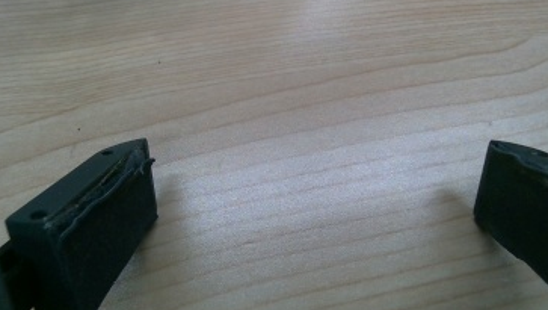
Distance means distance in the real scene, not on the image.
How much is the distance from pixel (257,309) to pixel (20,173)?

around 3.4 in

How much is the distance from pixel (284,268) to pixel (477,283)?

around 2.1 in

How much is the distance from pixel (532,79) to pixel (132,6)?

around 6.1 in

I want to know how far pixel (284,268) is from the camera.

around 3.6 in

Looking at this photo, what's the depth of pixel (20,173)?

around 4.1 in

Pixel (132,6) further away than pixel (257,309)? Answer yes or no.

yes

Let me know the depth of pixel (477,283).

around 3.5 in

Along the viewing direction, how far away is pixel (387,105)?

around 4.3 in

